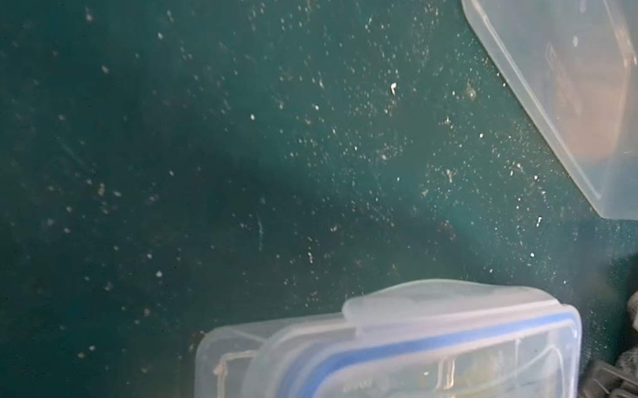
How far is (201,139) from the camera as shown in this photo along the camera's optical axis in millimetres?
118

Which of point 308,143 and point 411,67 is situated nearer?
point 308,143

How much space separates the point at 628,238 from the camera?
1.109 feet

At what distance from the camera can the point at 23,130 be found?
97mm

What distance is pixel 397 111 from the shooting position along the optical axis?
0.537 ft

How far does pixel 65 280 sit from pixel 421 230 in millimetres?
123

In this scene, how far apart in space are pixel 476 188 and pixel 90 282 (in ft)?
0.52

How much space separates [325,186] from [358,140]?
0.069ft

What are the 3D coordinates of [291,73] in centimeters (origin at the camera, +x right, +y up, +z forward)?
(-0.8, 3.4, 13.6)

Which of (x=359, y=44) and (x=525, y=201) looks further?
(x=525, y=201)

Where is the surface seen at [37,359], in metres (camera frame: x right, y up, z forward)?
(-0.061, -0.033, 0.095)

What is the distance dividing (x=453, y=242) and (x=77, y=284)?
0.469 ft

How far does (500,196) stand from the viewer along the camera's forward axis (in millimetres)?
209

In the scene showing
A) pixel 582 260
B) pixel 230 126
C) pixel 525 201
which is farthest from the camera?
pixel 582 260

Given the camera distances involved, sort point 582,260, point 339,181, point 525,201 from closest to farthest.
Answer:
point 339,181
point 525,201
point 582,260

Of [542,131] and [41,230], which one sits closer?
[41,230]

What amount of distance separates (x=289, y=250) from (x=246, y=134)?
0.04 meters

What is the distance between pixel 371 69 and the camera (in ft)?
0.51

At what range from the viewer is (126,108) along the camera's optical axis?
0.356 feet

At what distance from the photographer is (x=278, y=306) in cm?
13.0

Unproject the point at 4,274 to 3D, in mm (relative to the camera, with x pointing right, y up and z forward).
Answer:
(-64, -15, 93)

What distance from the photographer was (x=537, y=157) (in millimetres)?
234

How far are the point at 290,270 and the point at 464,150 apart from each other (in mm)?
103
